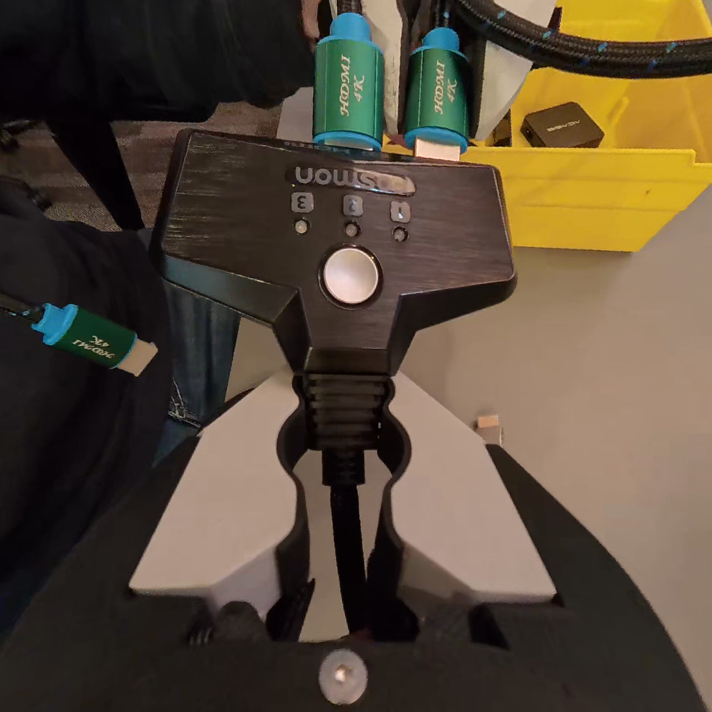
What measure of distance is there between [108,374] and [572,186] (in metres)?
0.373

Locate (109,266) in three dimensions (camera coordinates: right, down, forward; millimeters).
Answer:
(-215, -73, 354)

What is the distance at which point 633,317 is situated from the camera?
1.153 ft

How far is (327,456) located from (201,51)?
29.6cm

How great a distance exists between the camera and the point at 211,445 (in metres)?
0.089

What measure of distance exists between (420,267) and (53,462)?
0.904 feet

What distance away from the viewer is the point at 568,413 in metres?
0.312

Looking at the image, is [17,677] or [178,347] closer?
[17,677]

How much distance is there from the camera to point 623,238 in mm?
365

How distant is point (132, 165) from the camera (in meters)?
1.544

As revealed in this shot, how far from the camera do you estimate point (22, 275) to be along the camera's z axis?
0.841ft

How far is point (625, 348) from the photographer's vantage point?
1.108 feet

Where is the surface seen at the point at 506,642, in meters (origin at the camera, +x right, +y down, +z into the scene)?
(0.021, 0.041, 0.053)

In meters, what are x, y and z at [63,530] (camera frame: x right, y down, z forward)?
(-0.207, 0.125, 0.264)

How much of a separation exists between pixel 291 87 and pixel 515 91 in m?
0.207

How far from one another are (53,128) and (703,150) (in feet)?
1.879

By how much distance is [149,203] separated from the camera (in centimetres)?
145.0

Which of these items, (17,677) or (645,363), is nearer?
(17,677)

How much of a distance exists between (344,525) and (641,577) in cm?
25.6

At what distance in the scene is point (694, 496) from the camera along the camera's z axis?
279mm
